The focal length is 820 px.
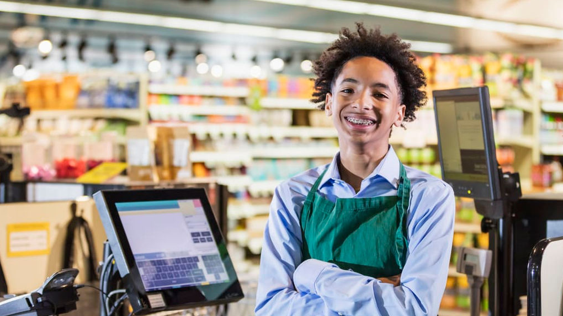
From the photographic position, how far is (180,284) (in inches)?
93.9

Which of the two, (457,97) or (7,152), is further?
(7,152)

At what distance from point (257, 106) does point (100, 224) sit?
560 centimetres

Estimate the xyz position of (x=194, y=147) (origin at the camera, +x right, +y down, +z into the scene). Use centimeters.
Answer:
(-93, -11, 877)

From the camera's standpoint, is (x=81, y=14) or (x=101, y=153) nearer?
(x=101, y=153)

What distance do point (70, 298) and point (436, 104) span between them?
1.54 meters

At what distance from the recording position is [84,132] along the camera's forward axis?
7702 millimetres

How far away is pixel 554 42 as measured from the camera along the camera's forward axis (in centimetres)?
1392

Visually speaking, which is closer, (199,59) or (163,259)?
(163,259)

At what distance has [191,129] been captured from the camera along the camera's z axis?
29.0 ft

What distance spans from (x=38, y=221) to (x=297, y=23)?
1365cm

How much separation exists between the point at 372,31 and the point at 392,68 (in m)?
0.14

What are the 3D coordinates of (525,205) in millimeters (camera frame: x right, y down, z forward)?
(934, 184, 3128)

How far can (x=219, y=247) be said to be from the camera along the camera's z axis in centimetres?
254

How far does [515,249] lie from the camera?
10.3 ft

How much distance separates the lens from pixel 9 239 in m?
3.45

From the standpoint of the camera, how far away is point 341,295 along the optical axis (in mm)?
1808

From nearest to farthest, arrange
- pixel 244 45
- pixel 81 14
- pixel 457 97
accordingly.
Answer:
1. pixel 457 97
2. pixel 81 14
3. pixel 244 45

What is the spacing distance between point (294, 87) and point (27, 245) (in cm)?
615

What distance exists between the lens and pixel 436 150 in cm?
732

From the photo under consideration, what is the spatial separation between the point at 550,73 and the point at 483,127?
673 cm

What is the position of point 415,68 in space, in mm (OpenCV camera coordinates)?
(342, -227, 2084)

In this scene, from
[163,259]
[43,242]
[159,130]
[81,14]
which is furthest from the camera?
[81,14]
